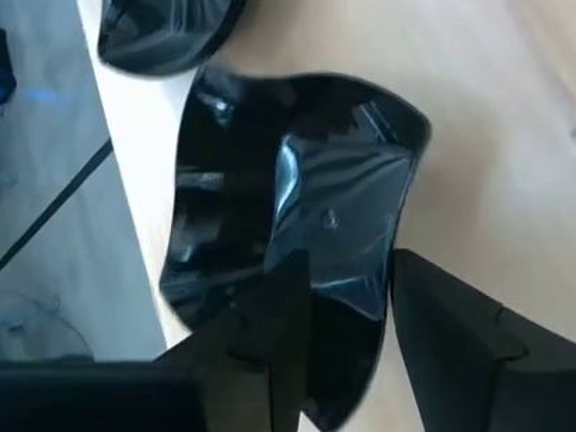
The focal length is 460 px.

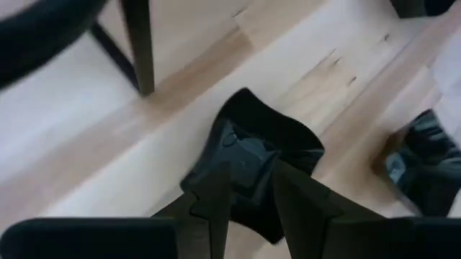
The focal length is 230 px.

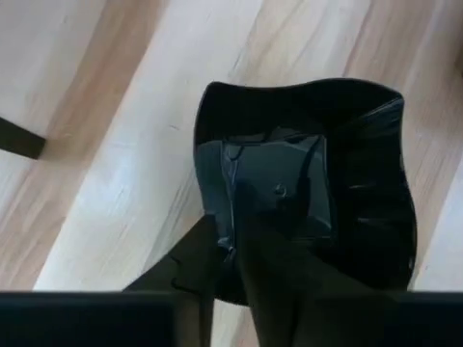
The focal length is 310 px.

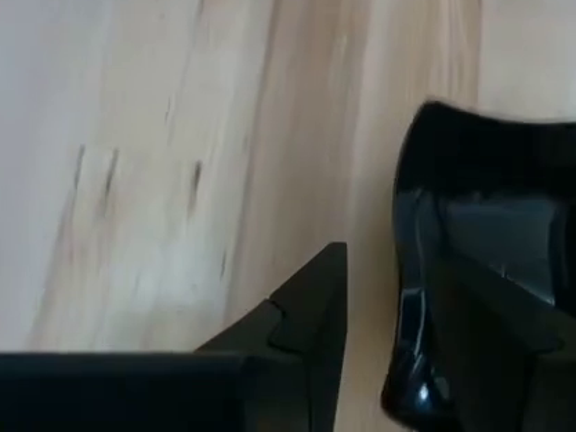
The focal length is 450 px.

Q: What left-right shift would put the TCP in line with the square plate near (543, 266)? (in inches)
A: right: 2.0 inches
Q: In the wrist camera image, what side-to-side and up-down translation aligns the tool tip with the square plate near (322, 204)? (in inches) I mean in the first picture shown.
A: left: 0.3 inches and up: 0.6 inches
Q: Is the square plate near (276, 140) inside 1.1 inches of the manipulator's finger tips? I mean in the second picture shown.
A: no
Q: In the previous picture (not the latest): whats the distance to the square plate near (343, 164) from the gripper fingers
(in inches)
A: 2.3 inches
